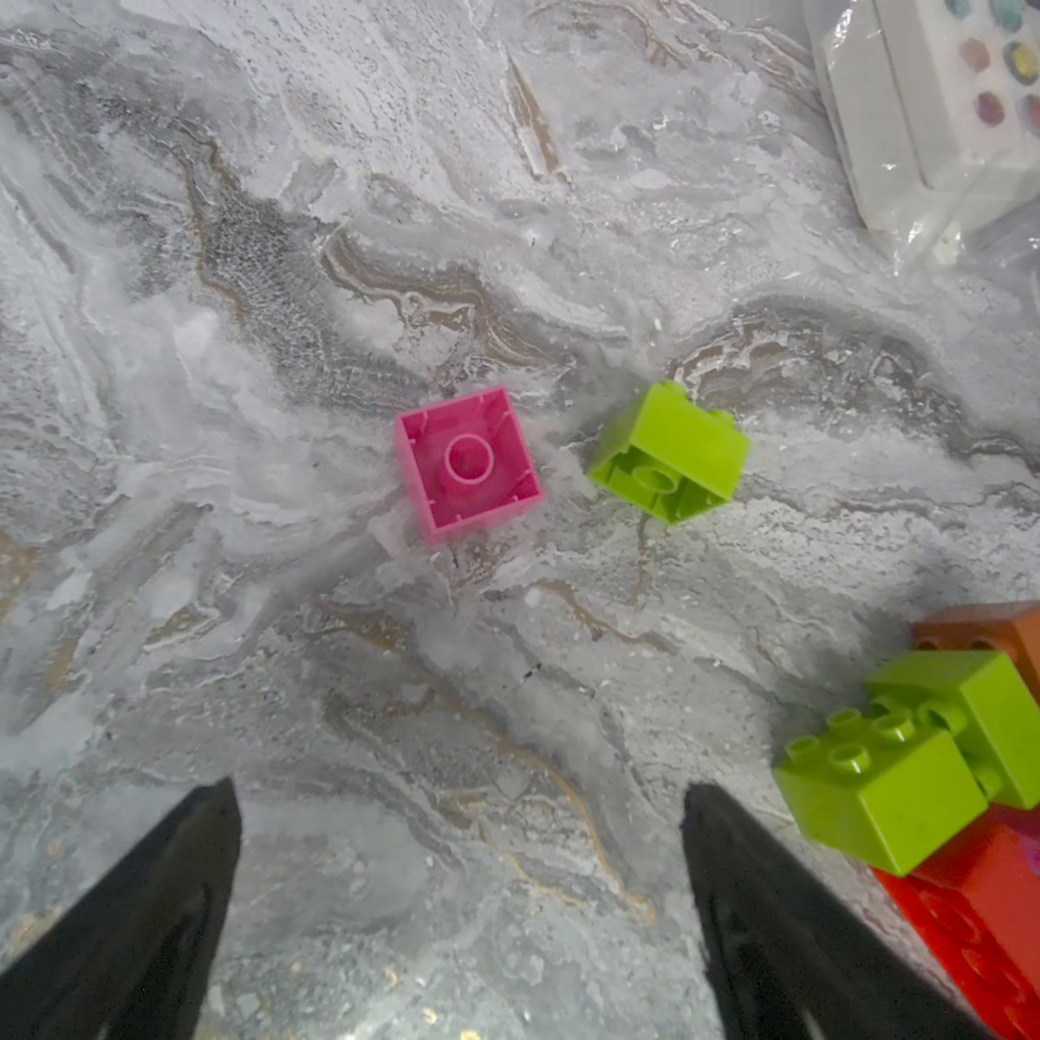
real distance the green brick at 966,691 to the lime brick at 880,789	3.7 centimeters
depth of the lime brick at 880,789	14.0 centimeters
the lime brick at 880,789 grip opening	4.3 centimeters
